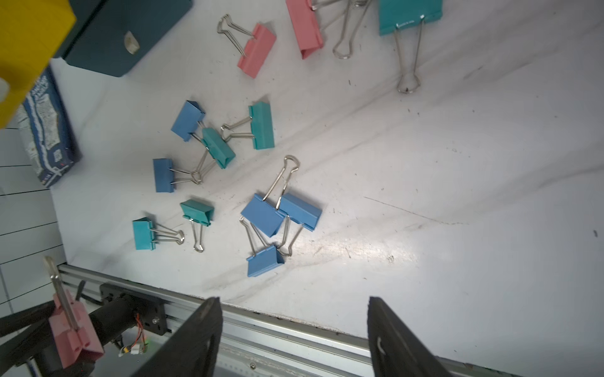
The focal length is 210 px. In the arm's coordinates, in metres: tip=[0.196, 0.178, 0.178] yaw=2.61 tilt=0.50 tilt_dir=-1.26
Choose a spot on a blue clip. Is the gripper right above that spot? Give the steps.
Blue clip: pixel (192, 114)
Spot straight below the gripper: (348, 216)
Offset right in the picture ≈ -0.216 m
Offset up in the picture ≈ 0.117 m
Picture right, in the arm's axes = (cos(yaw), sin(yaw)) = (cos(2.61), sin(2.61)) = (-0.862, 0.507)
Picture up, in the arm's axes = (-sin(yaw), cos(yaw)) = (-0.507, -0.862)
Move = offset right * picture right + offset up * picture up = -0.216 * (-0.862, 0.507) + 0.117 * (-0.507, -0.862) = (0.127, -0.210) m
Target = tip + move = (0.196, 0.178) + (0.127, -0.210) = (0.323, -0.032) m
Length of the move = sqrt(0.127^2 + (-0.210)^2) = 0.245 m
Lined up (within 0.02 m)? 0.245 >= 0.02, so no
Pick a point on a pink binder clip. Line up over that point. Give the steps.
Pink binder clip: pixel (259, 46)
Spot straight below the gripper: (348, 216)
Offset right in the picture ≈ -0.106 m
Offset up in the picture ≈ 0.180 m
Picture right, in the arm's axes = (cos(yaw), sin(yaw)) = (cos(2.61), sin(2.61)) = (-0.862, 0.507)
Picture up, in the arm's axes = (-sin(yaw), cos(yaw)) = (-0.507, -0.862)
Move = offset right * picture right + offset up * picture up = -0.106 * (-0.862, 0.507) + 0.180 * (-0.507, -0.862) = (0.000, -0.209) m
Target = tip + move = (0.196, 0.178) + (0.000, -0.209) = (0.196, -0.031) m
Length of the move = sqrt(0.000^2 + (-0.209)^2) = 0.209 m
Lined up before moving (within 0.02 m)? 0.209 >= 0.02, so no
